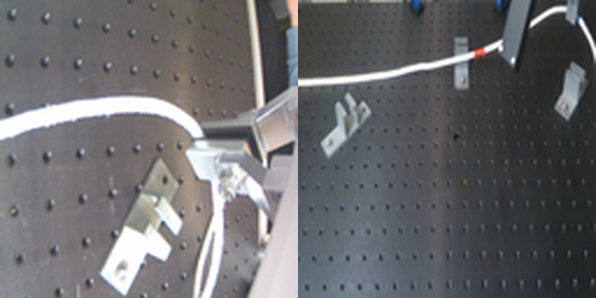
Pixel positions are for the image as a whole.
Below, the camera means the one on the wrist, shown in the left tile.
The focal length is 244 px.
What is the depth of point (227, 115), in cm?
29.5
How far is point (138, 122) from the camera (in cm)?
21.4
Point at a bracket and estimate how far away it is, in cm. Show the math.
Position in the image: (145, 227)
Endpoints: (126, 219), (167, 240)
Span in the image = √((167 − 126)² + (240 − 219)²) = 46 px
Physical span ≈ 3.8 cm
Distance from the camera = focal length × physical span ÷ span in the image = 244 × 3.8 ÷ 46 = 20.2 cm
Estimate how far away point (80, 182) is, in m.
0.180
